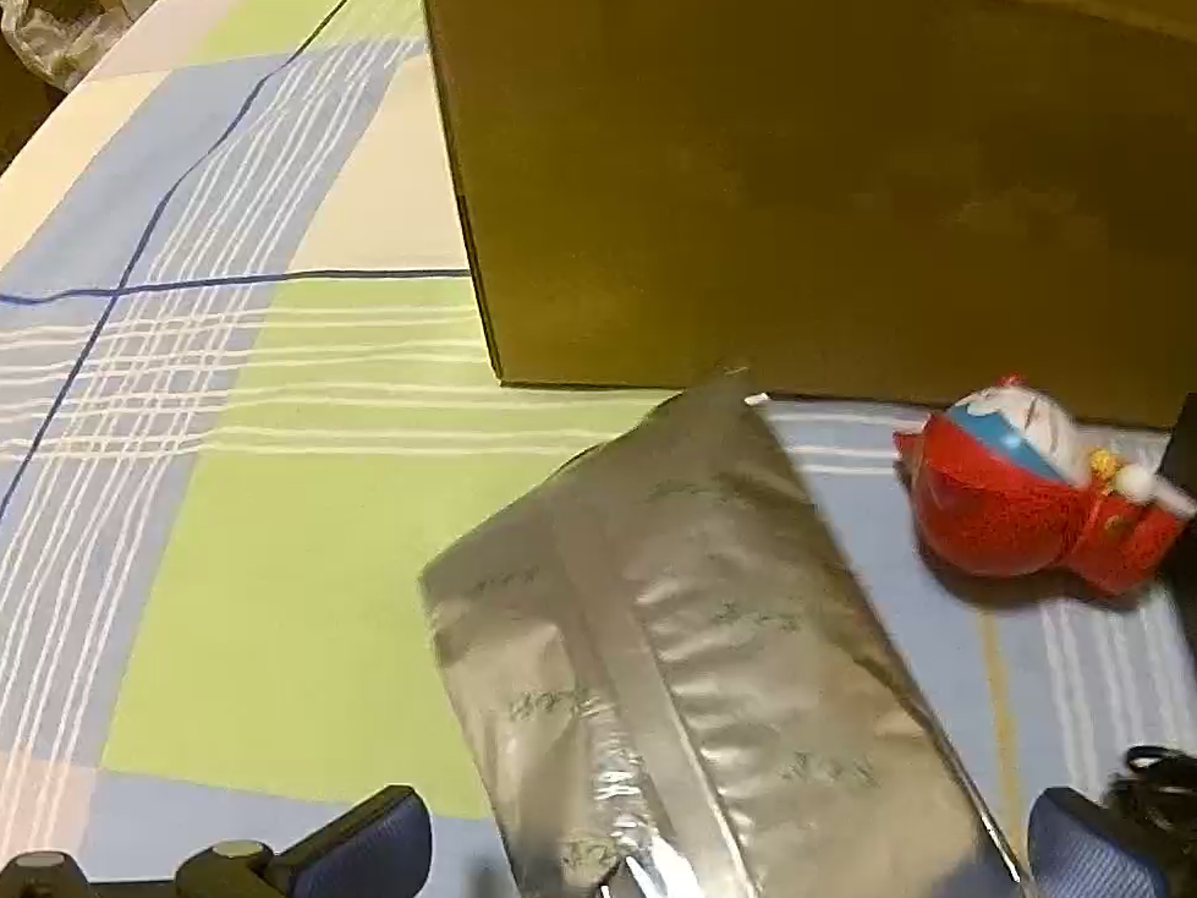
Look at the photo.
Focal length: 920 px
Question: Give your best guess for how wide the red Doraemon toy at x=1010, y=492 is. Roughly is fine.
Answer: 4 cm.

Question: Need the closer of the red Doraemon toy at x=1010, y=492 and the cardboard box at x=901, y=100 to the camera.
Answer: The cardboard box.

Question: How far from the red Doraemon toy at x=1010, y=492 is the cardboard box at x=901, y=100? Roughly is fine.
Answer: 8 cm.

